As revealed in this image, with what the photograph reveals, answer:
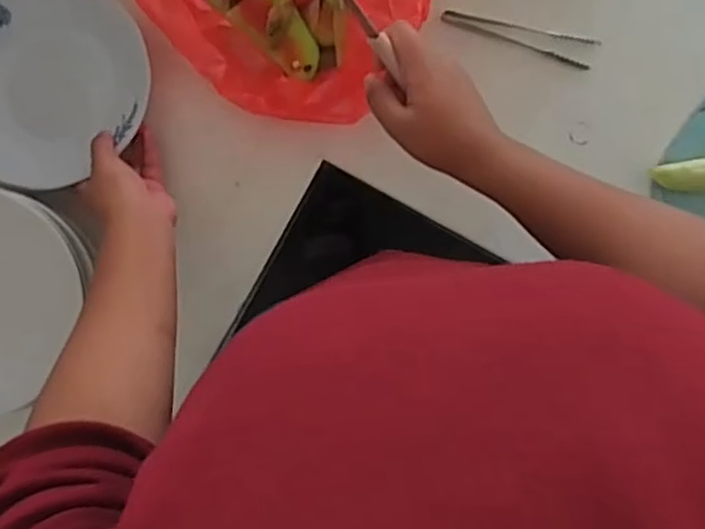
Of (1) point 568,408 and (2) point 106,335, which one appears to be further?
(2) point 106,335

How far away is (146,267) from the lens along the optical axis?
1.795ft

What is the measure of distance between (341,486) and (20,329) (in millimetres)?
464

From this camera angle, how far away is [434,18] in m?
0.68

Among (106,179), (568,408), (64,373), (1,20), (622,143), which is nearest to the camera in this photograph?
(568,408)

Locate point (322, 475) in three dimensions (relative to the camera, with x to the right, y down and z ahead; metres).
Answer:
(-0.011, 0.071, 0.243)

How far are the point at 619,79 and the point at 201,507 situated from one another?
2.238 ft

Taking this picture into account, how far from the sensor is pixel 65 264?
602 mm

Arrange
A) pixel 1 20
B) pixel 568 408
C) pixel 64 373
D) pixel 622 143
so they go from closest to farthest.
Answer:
pixel 568 408
pixel 64 373
pixel 1 20
pixel 622 143

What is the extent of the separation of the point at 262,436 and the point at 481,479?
77 mm

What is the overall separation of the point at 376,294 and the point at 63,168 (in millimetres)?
448

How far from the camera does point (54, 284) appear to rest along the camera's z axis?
60.1 centimetres

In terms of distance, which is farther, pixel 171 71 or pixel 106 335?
pixel 171 71

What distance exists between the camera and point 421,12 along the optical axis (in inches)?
23.44

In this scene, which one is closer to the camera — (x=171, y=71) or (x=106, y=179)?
(x=106, y=179)

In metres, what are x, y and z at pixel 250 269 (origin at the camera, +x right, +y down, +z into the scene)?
(-0.100, 0.004, 0.685)

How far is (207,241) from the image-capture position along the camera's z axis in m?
0.68

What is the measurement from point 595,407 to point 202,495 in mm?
137

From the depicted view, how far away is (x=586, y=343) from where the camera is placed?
10.79 inches

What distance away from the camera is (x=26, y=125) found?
66.2 cm

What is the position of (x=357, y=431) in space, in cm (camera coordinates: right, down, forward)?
(0.1, 5.9, 25.5)

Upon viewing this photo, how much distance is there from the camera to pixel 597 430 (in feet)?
0.79

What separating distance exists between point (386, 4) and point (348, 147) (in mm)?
154
